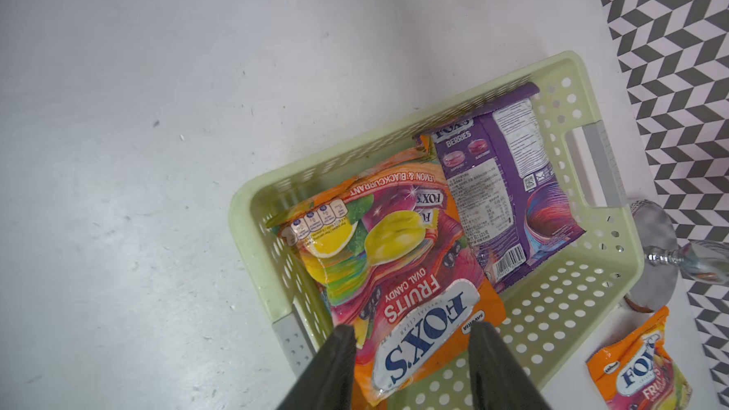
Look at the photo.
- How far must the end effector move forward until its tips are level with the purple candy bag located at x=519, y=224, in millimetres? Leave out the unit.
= 140
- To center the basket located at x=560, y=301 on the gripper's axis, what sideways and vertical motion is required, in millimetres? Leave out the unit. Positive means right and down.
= (+146, +124)
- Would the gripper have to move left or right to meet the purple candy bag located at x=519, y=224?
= right
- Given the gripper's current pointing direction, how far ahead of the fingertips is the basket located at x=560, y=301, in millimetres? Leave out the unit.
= 120
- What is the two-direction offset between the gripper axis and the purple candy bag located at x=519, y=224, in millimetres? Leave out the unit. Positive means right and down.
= (+103, +58)
